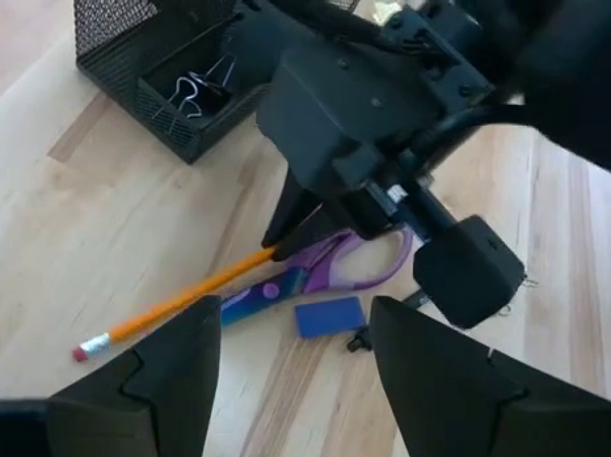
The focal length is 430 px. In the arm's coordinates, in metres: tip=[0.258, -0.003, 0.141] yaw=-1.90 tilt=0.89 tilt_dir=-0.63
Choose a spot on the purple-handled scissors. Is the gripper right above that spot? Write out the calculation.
Purple-handled scissors: pixel (341, 259)
Where the gripper would land: (188, 391)
Offset right in the picture ~ 0.097 m
Offset up in the picture ~ 0.089 m
Picture right, in the arm's axes = (cos(yaw), sin(yaw)) = (cos(-1.90), sin(-1.90)) = (-0.323, -0.946)
Picture up, in the arm's axes = (-sin(yaw), cos(yaw)) = (0.946, -0.323)
Move = offset right * picture right + offset up * picture up = 0.097 * (-0.323, -0.946) + 0.089 * (0.946, -0.323) = (0.053, -0.121) m
New position = tip + move = (0.258, -0.003) + (0.053, -0.121) = (0.311, -0.124) m
Length of the move = sqrt(0.053**2 + (-0.121)**2) = 0.132 m
Lined up (within 0.02 m)? 0.132 >= 0.02, so no
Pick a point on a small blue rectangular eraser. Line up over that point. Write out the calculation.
Small blue rectangular eraser: pixel (328, 317)
Where the gripper would land: (188, 391)
Offset right in the picture ~ 0.083 m
Offset up in the picture ~ 0.047 m
Picture right, in the arm's axes = (cos(yaw), sin(yaw)) = (cos(-1.90), sin(-1.90)) = (-0.323, -0.946)
Picture up, in the arm's axes = (-sin(yaw), cos(yaw)) = (0.946, -0.323)
Move = offset right * picture right + offset up * picture up = 0.083 * (-0.323, -0.946) + 0.047 * (0.946, -0.323) = (0.018, -0.094) m
New position = tip + move = (0.258, -0.003) + (0.018, -0.094) = (0.276, -0.097) m
Length of the move = sqrt(0.018**2 + (-0.094)**2) = 0.096 m
Lined up to begin with (within 0.02 m)? 0.096 >= 0.02, so no
